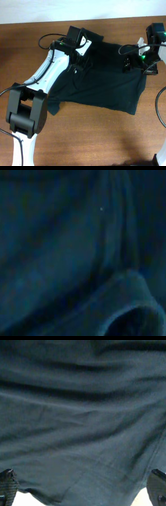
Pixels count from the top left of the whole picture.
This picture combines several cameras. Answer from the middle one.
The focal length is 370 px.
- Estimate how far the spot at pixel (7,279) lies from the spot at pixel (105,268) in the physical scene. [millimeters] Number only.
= 43
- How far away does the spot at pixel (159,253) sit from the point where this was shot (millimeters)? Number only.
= 167
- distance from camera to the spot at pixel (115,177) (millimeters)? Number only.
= 167
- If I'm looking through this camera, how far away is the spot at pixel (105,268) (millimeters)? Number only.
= 162
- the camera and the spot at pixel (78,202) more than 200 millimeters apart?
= No
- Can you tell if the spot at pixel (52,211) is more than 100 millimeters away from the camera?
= Yes
